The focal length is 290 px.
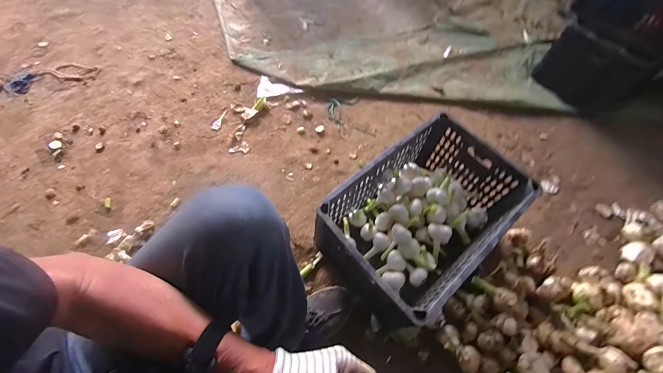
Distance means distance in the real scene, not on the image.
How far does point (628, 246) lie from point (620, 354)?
448 mm

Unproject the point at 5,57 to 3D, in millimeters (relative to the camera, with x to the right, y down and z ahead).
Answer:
(-1262, -498, 1121)

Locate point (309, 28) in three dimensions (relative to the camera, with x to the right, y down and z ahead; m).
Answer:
(-0.102, -0.718, 1.314)

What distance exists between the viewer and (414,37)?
129.6 cm

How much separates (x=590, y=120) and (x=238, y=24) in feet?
4.96

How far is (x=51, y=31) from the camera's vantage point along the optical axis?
4.030ft

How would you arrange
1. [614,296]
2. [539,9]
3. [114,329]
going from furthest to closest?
[539,9]
[614,296]
[114,329]

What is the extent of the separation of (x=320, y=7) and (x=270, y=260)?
1.43 meters

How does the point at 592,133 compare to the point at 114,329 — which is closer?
the point at 114,329

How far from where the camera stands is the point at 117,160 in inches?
36.40

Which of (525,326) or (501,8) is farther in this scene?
(501,8)

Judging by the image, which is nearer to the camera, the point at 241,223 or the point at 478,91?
the point at 241,223

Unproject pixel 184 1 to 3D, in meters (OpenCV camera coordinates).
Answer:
(-0.705, -0.889, 1.393)

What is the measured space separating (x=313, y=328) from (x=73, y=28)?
5.145ft

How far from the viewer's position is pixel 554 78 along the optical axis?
119.4cm

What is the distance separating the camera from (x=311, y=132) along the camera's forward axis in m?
1.00

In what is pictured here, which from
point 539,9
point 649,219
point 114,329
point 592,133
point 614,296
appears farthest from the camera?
point 539,9

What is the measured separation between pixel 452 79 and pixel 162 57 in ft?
3.86

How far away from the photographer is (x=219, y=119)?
3.351 feet

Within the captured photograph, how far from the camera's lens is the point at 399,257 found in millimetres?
711

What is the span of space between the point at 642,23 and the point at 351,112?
3.353ft

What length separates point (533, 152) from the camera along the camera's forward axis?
3.371ft

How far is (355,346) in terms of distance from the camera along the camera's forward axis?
0.68 m
